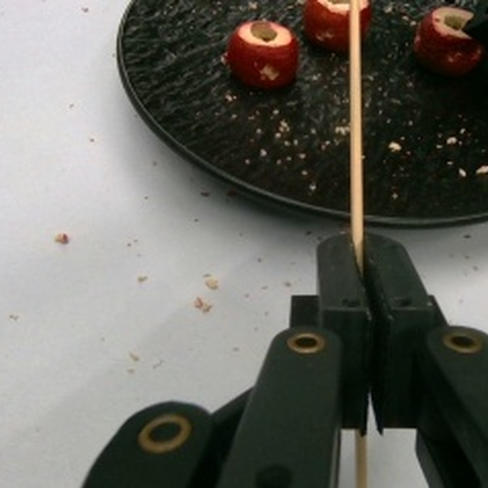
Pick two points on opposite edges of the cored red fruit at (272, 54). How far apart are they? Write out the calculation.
Real size ≈ 2.9 cm
Edge pixels: (226, 54), (298, 54)
Size in the image = 298 − 226 = 72 px
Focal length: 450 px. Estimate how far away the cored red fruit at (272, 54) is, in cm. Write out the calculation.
Distance from the camera = focal length × real size / size in the image = 450 × 2.9 / 72 = 18.1 cm
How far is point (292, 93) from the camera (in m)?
0.188
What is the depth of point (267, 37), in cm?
18.6
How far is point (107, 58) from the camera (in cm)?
20.5
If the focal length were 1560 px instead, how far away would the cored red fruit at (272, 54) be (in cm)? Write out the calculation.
Distance from the camera = focal length × real size / size in the image = 1560 × 2.9 / 72 = 62.8 cm
